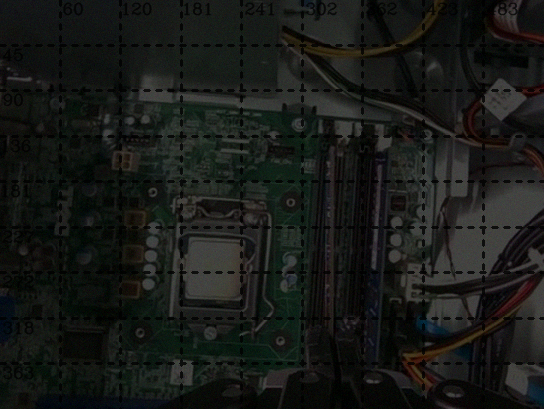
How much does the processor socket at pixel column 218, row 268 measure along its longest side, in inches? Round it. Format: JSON {"answer_in": 3}
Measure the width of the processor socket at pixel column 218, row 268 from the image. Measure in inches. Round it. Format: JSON {"answer_in": 2}
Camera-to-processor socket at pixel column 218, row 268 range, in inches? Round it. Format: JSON {"answer_in": 10}
